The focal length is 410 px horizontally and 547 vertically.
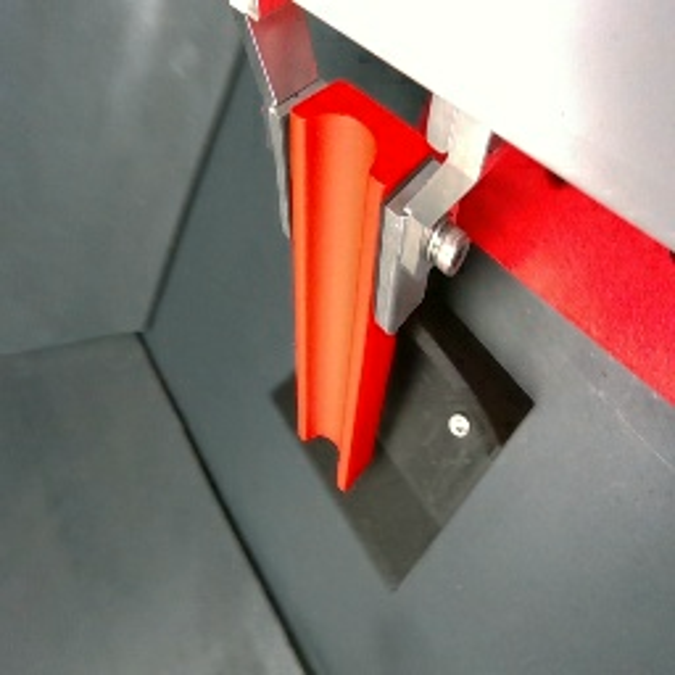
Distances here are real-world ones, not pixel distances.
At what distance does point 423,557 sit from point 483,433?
11.8 cm

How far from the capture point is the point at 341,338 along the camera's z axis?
0.20 metres

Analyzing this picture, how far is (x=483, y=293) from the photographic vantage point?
0.753ft

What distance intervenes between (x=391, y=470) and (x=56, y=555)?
0.978 ft

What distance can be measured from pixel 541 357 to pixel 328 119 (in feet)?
0.50

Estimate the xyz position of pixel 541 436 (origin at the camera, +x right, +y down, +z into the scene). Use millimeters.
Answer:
(112, 39, 215)

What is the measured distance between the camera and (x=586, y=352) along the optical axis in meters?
0.20

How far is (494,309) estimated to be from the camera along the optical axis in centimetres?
22.7

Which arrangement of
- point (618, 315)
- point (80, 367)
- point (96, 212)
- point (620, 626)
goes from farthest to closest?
point (80, 367) → point (96, 212) → point (620, 626) → point (618, 315)

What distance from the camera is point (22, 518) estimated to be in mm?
363

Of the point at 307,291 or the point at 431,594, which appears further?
the point at 431,594

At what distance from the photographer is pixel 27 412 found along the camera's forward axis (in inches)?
15.90

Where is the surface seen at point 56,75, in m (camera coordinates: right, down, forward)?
(-0.220, -0.158, 0.328)

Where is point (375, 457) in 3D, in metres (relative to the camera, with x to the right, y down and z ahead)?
(0.029, 0.057, 0.260)

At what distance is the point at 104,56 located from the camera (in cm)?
32.2

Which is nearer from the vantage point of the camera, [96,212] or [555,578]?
[555,578]

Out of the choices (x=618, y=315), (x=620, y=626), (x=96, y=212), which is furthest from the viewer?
(x=96, y=212)

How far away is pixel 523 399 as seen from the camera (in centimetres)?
21.0

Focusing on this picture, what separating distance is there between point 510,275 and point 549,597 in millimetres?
130

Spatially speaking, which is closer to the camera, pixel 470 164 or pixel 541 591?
pixel 470 164

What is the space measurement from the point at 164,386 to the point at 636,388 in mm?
383

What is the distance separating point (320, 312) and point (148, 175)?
247 mm

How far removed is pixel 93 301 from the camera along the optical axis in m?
0.41
